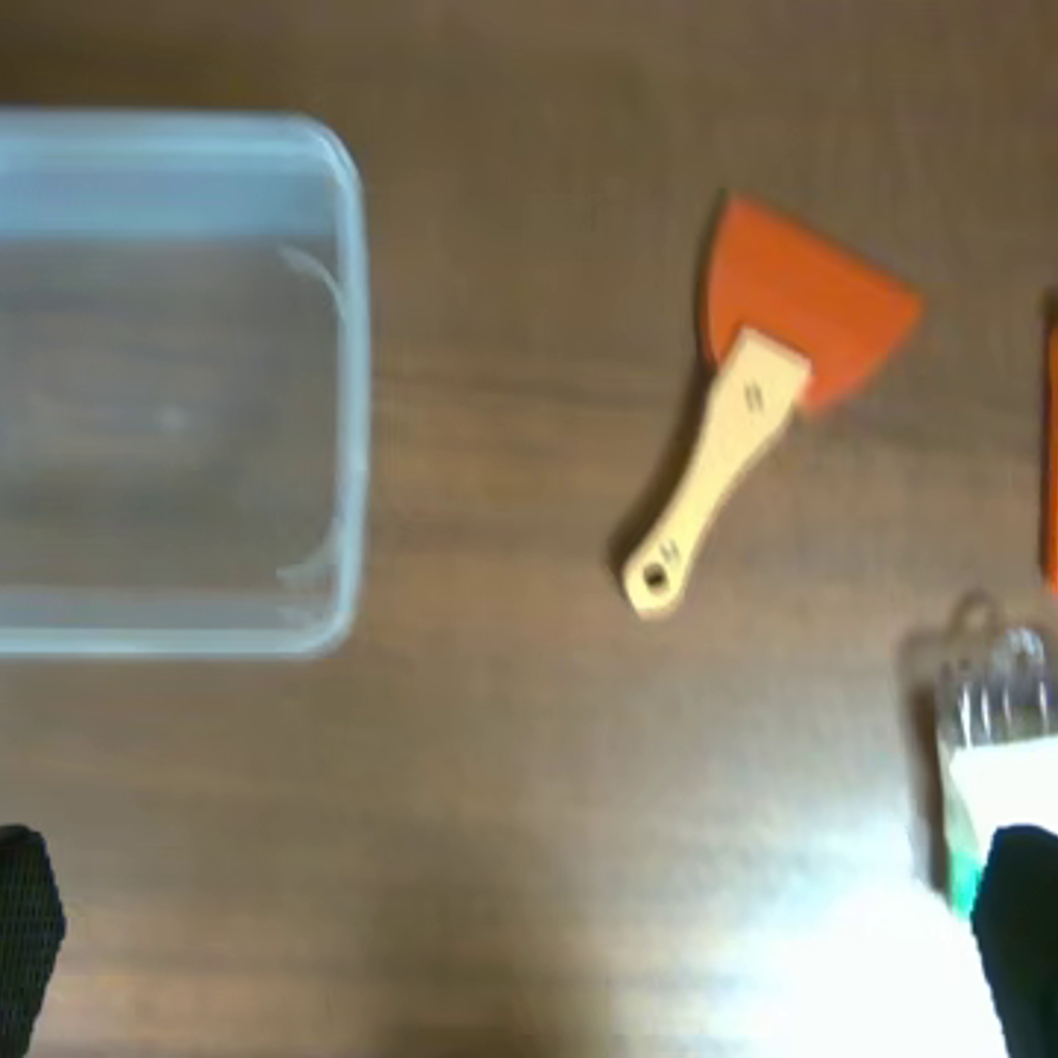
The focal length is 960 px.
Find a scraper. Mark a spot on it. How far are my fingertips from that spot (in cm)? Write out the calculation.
Where the fingertips would meet: at (500, 877), depth ~ 9.5 cm
Scraper: at (809, 318), depth ~ 42.1 cm
Ahead = object depth - fingertip depth = 42.1 - 9.5 = 32.6 cm
Right of the fingertips ~ 13.6 cm
Down from the fingertips ~ -12.7 cm
Distance = sqrt(ahead**2 + right**2 + down**2) = sqrt(32.6**2 + 13.6**2 + (-12.7)**2) = 37.5 cm
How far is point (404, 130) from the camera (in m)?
0.430
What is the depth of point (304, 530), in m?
0.433
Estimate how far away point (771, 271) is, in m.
0.421
